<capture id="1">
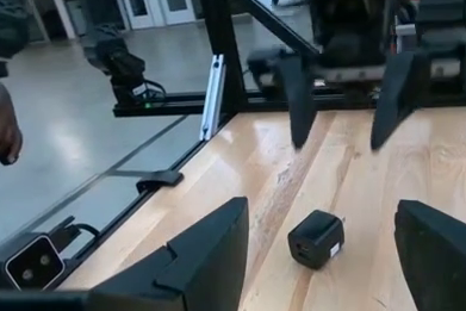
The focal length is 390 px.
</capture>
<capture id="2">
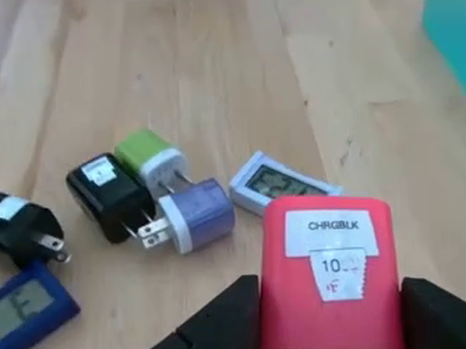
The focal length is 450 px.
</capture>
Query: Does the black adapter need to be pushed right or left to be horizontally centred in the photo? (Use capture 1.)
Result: left
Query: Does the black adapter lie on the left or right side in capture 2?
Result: left
